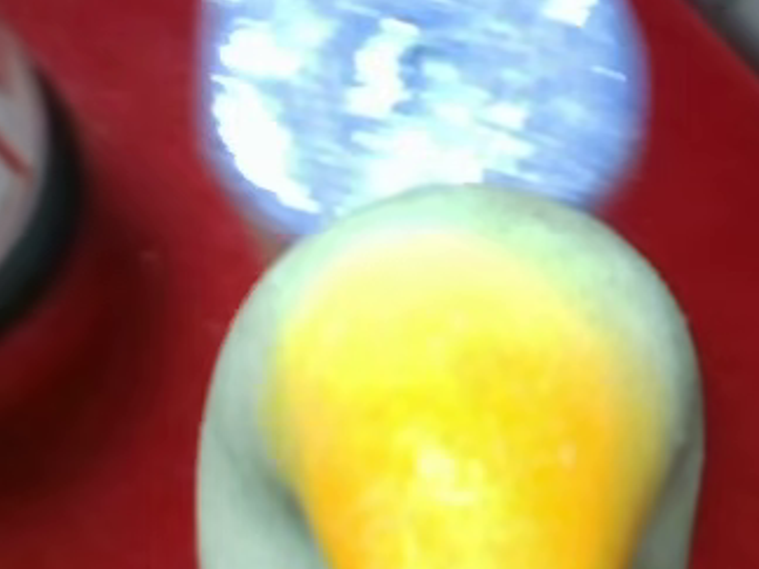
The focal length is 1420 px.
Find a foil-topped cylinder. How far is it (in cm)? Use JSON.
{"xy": [422, 38], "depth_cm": 20.9}
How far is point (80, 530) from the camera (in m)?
0.30
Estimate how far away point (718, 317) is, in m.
0.32
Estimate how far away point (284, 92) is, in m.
0.21
